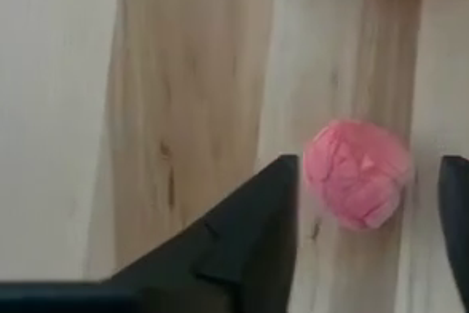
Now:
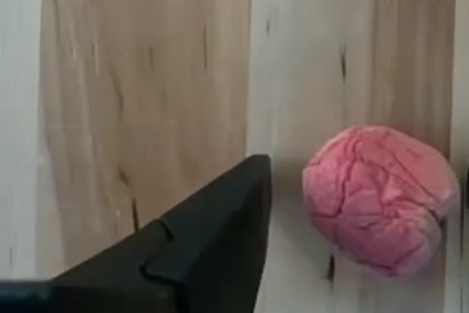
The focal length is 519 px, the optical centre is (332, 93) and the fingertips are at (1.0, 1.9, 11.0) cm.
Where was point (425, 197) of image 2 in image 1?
[389, 169]
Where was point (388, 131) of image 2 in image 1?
[365, 124]
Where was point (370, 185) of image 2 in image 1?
[351, 159]
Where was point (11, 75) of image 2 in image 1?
[85, 71]
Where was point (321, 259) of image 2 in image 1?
[310, 220]
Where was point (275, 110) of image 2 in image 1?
[283, 107]
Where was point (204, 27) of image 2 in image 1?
[235, 45]
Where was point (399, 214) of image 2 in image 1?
[370, 180]
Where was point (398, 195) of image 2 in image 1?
[370, 166]
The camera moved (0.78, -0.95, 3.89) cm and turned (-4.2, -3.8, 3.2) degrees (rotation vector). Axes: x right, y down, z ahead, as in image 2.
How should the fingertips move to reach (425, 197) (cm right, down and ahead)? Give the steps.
Match in image 1: (389, 169)
Lens distortion: small
Corrected for the turn = (389, 169) rotated by (4.2, 3.8, -3.2) degrees = (427, 127)
Disparity in y = 127 - 197 = -70 px
Pixels from centre = 127 - 93 = 34 px
Depth = (focal length * move down - pixels from centre * move ahead) / disparity = (519 * (-0.95) - 34 * 3.89) / (-70) = (-493.05 - 132.26) / (-70) = -625.31 / (-70) = 8.9 cm
Right of the camera = (x - centre x) * depth / focal length = (425 - 332) * 8.9 / 519 = 1.6 cm
Down from the camera = (y - centre y) * depth / focal length = (197 - 93) * 8.9 / 519 = 1.8 cm
Offset = (right, down, depth) - fingertips = (1.6, 1.8, 8.9) - (1.0, 1.9, 11.0) = (0.6, -0.1, -2.1) cm
Would closing now pinch that exact spot? yes
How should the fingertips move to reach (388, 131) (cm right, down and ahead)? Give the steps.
Match in image 1: (365, 124)
Lens distortion: small
Corrected for the turn = (365, 124) rotated by (4.2, 3.8, -3.2) degrees = (400, 83)
Disparity in y = 83 - 131 = -48 px
Pixels from centre = 83 - 93 = -10 px
Depth = (focal length * move down - pixels from centre * move ahead) / disparity = (519 * (-0.95) - (-10) * 3.89) / (-48) = (-493.05 - (-38.9)) / (-48) = -454.15 / (-48) = 9.5 cm
Right of the camera = (x - centre x) * depth / focal length = (388 - 332) * 9.5 / 519 = 1.0 cm
Down from the camera = (y - centre y) * depth / focal length = (131 - 93) * 9.5 / 519 = 0.7 cm
Offset = (right, down, depth) - fingertips = (1.0, 0.7, 9.5) - (1.0, 1.9, 11.0) = (0.0, -1.2, -1.5) cm
Would closing now pinch that exact spot? maybe
